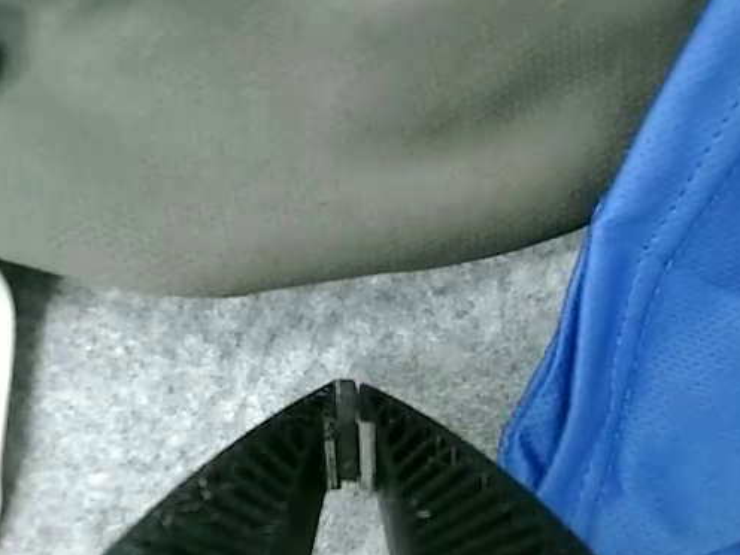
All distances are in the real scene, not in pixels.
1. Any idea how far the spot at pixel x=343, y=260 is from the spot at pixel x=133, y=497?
6.3cm
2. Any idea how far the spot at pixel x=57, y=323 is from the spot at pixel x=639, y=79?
12.0cm
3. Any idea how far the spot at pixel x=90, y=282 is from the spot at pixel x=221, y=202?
2.9cm
